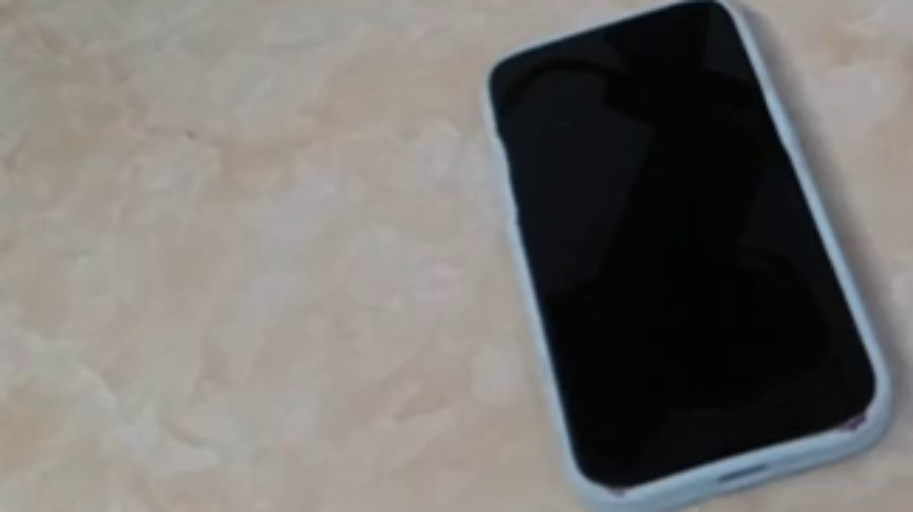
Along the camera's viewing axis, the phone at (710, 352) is 33 centimeters out.
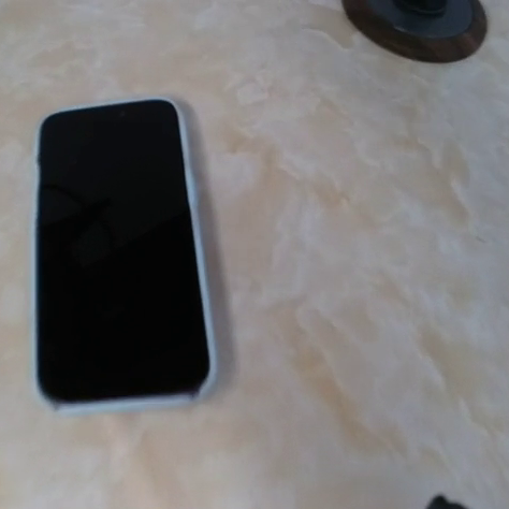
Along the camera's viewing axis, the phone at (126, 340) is 22 centimeters out.
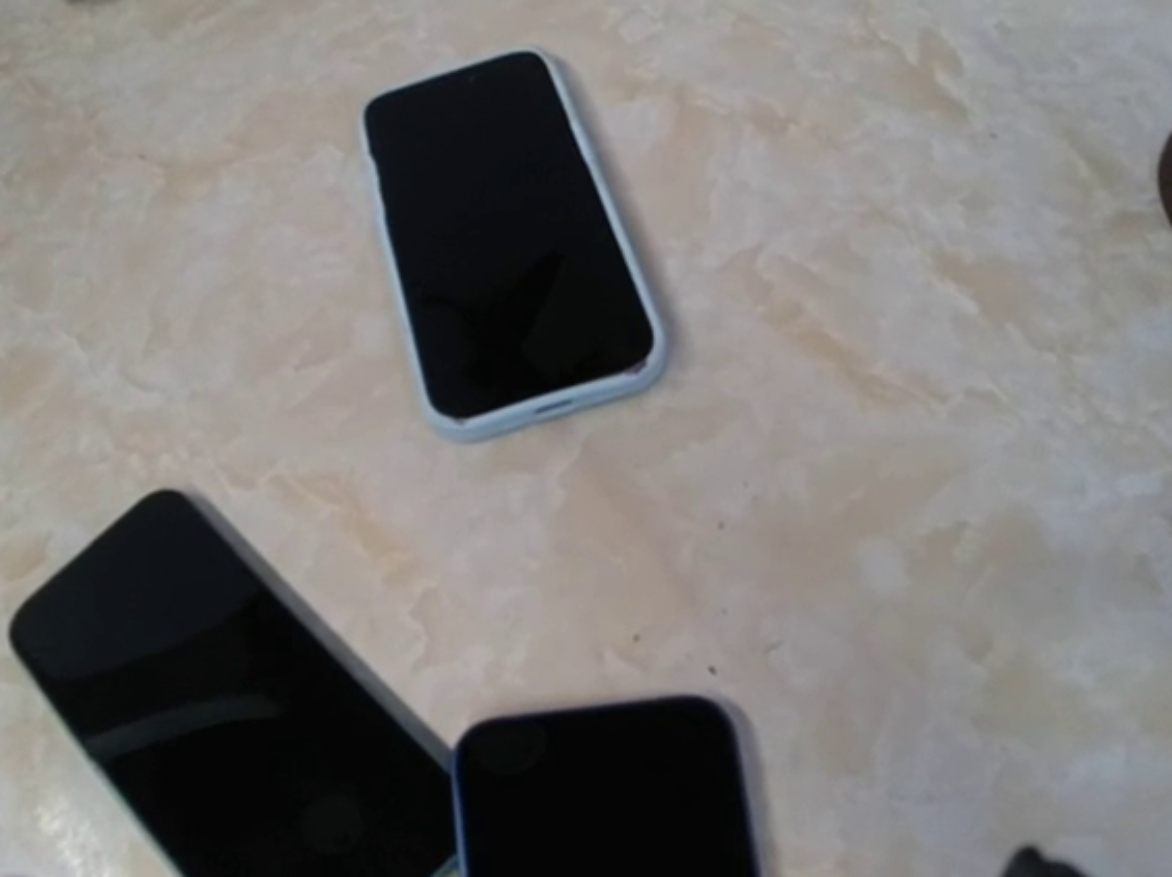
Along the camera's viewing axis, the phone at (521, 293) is 33 centimeters out.
